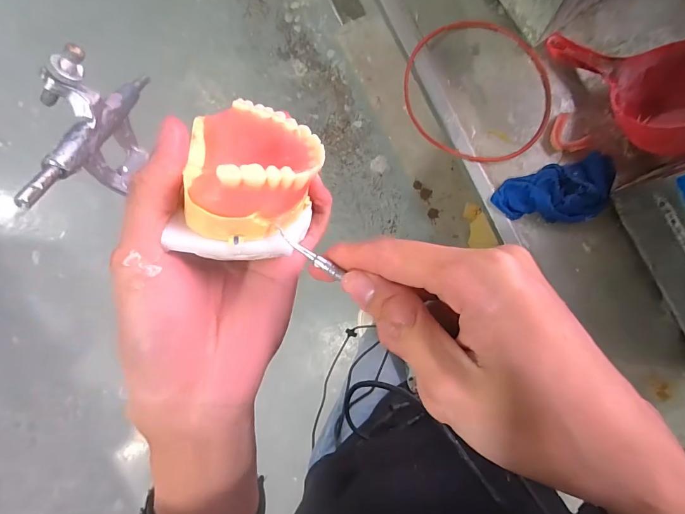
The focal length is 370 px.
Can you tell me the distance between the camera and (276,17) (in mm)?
1426

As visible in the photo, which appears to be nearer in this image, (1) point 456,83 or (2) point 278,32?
(1) point 456,83

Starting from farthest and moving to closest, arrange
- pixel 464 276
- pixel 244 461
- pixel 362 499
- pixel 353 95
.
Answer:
1. pixel 353 95
2. pixel 362 499
3. pixel 244 461
4. pixel 464 276

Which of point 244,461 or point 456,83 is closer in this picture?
point 244,461

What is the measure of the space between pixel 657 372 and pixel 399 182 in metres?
0.945

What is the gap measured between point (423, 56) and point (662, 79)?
13.53 inches

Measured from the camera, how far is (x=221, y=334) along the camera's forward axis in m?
0.176

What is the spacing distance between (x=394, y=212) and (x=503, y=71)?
2.524 feet

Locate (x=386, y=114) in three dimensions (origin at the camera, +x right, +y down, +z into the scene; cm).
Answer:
(13.8, -43.2, 113.7)

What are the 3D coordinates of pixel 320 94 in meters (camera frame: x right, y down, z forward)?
(-0.074, -0.590, 1.380)

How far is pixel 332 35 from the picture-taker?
1.376m

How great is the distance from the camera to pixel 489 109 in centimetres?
57.1

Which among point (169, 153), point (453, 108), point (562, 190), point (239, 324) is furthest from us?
point (453, 108)

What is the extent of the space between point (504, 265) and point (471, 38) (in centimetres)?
59.3

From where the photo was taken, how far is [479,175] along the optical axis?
22.45 inches

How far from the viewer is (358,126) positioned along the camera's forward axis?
135.5cm

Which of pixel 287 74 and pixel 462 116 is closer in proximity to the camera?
pixel 462 116

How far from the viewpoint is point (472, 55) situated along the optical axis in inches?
22.86

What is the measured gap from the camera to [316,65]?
1387mm

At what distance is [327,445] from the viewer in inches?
20.62

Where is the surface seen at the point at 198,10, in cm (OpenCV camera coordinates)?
(-53.8, -93.2, 148.3)

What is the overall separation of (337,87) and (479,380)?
140.7 centimetres

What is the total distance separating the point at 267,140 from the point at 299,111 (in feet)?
4.291
